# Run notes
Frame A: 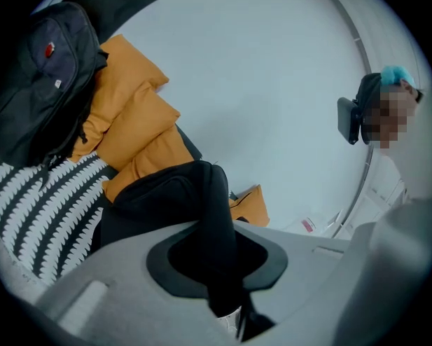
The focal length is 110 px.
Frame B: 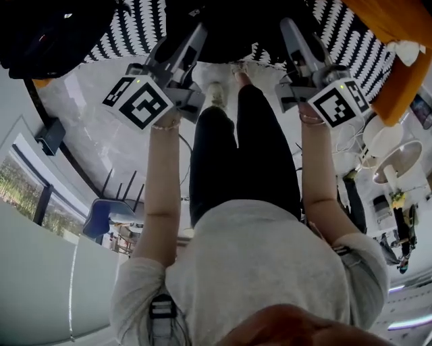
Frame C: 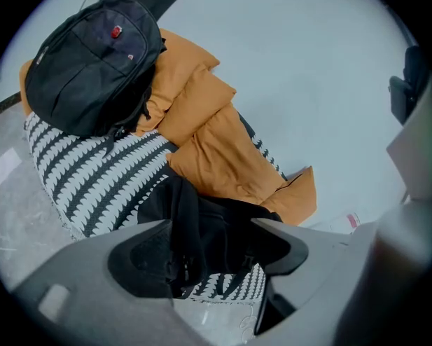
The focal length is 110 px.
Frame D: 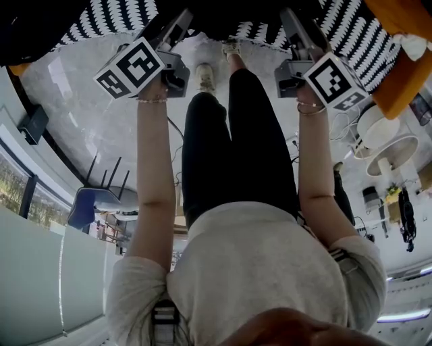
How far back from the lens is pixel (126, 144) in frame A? 351 mm
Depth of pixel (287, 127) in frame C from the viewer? 554 mm
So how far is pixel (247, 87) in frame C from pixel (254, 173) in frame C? 486 mm
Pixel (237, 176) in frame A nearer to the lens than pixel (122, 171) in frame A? No
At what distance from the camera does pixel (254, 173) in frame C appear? 494 mm
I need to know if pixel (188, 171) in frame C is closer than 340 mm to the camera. No
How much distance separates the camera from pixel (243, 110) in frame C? 561 mm
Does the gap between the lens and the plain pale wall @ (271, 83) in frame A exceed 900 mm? No
